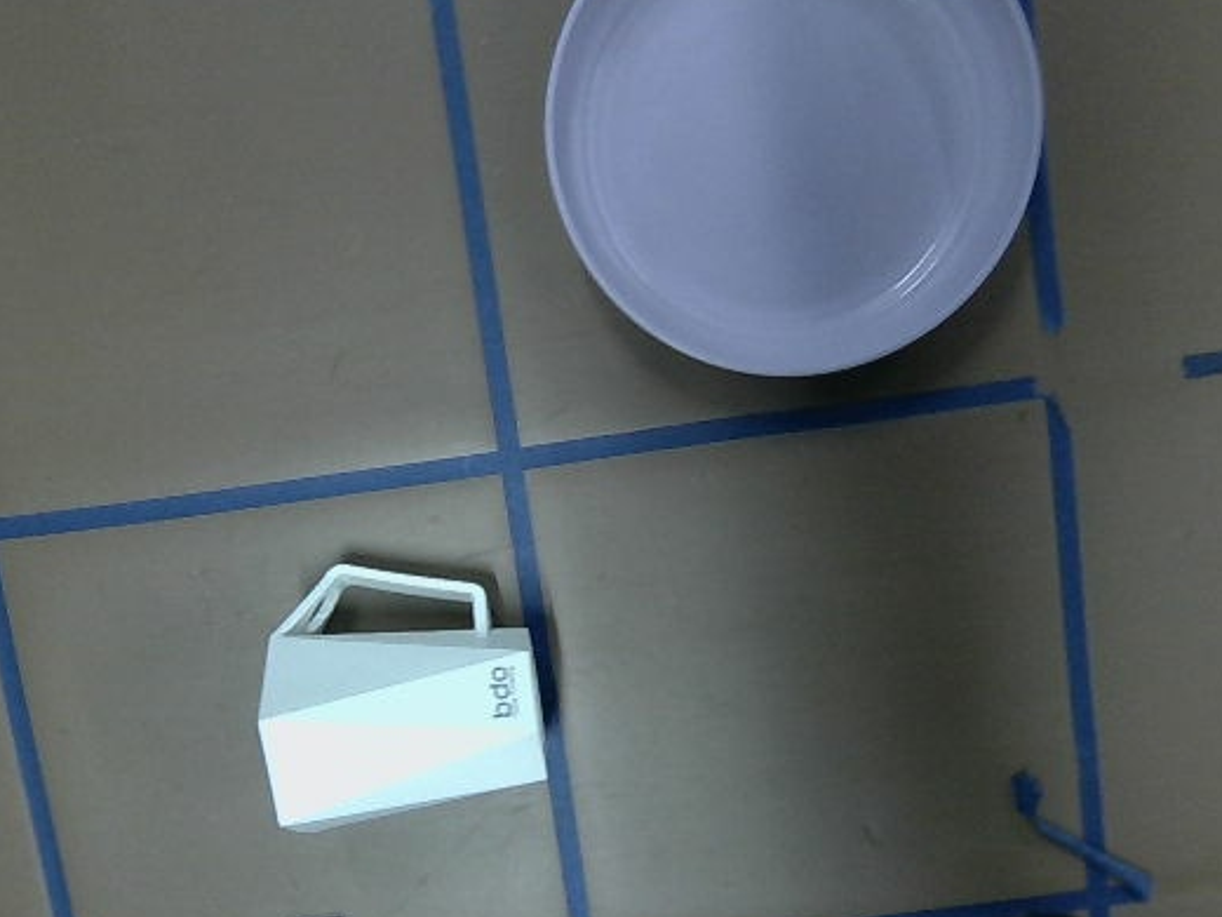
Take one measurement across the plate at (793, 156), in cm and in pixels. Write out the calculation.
Real span ≈ 19.5 cm
Edges: (551, 172), (1035, 172)
Apparent span = 1035 - 551 = 484 px
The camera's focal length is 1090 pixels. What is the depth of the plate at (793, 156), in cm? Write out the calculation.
Distance = focal length * real span / apparent span = 1090 * 19.5 / 484 = 43.9 cm
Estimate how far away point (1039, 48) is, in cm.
45.4
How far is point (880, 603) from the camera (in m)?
0.486
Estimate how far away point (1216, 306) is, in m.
0.467
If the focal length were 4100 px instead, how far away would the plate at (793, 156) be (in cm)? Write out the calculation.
Distance = focal length * real span / apparent span = 4100 * 19.5 / 484 = 165.2 cm
